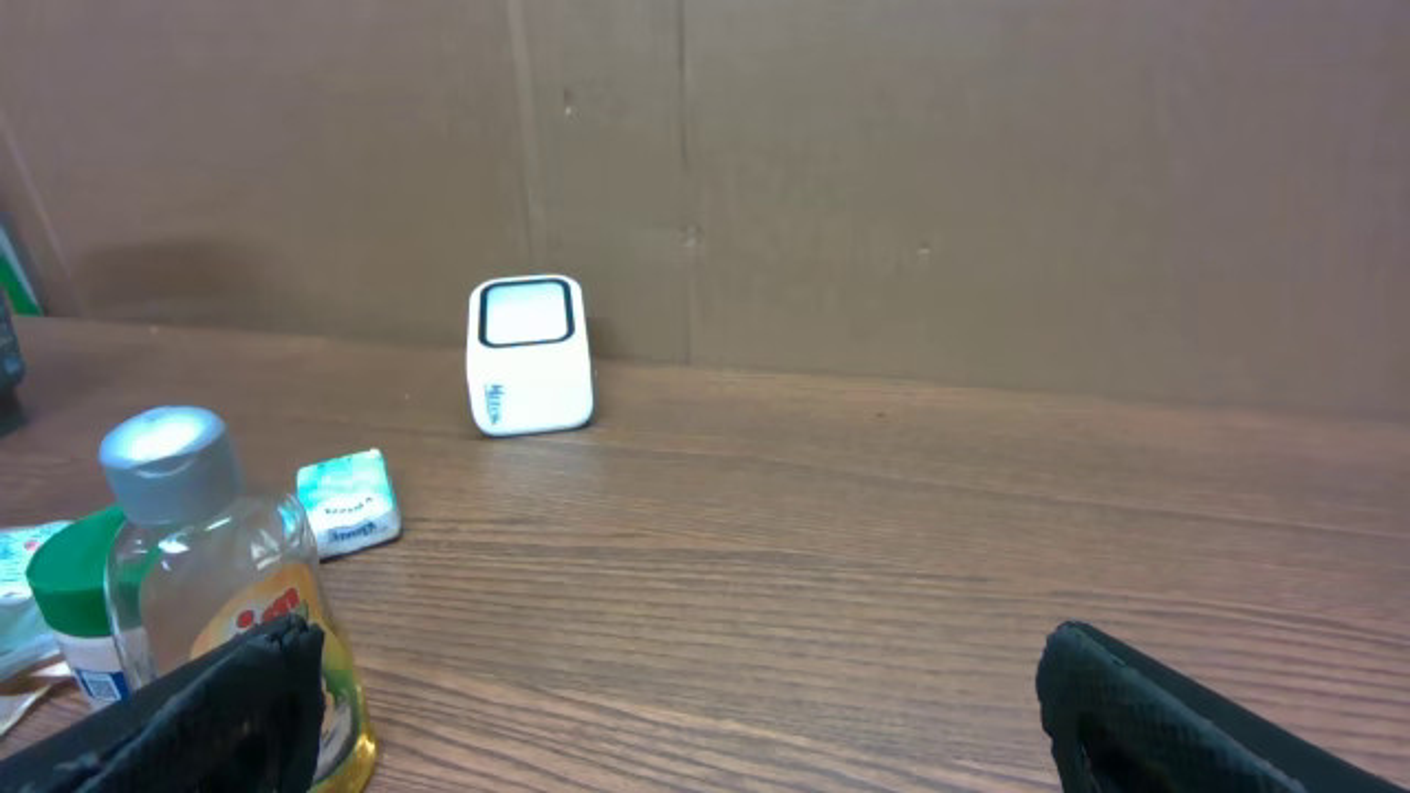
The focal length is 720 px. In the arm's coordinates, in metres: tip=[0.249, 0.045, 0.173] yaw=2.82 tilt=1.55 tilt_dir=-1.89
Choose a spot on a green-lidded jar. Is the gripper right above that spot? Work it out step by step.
Green-lidded jar: pixel (67, 565)
Going straight down, the gripper lands: below the image
Gap right in the image ≈ -0.247 m
Gap up in the image ≈ 0.146 m
Image right, in the arm's axes = (cos(yaw), sin(yaw)) = (cos(2.82), sin(2.82)) = (-0.949, 0.316)
Image up, in the arm's axes = (-sin(yaw), cos(yaw)) = (-0.316, -0.949)
Move = gap right · image right + gap up · image up = -0.247 · (-0.949, 0.316) + 0.146 · (-0.316, -0.949) = (0.188, -0.217) m
Target = tip + move = (0.249, 0.045) + (0.188, -0.217) = (0.437, -0.172) m
Length of the move = √(0.188² + (-0.217)²) = 0.287 m
Lined up (within 0.02 m)? 0.287 ≥ 0.02, so no
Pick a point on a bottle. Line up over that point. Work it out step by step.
Bottle: pixel (212, 558)
Going straight down, the gripper lands: below the image
Gap right in the image ≈ -0.149 m
Gap up in the image ≈ 0.101 m
Image right, in the arm's axes = (cos(yaw), sin(yaw)) = (cos(2.82), sin(2.82)) = (-0.949, 0.316)
Image up, in the arm's axes = (-sin(yaw), cos(yaw)) = (-0.316, -0.949)
Move = gap right · image right + gap up · image up = -0.149 · (-0.949, 0.316) + 0.101 · (-0.316, -0.949) = (0.109, -0.143) m
Target = tip + move = (0.249, 0.045) + (0.109, -0.143) = (0.358, -0.098) m
Length of the move = √(0.109² + (-0.143)²) = 0.180 m
Lined up already (within 0.02 m)? 0.180 ≥ 0.02, so no
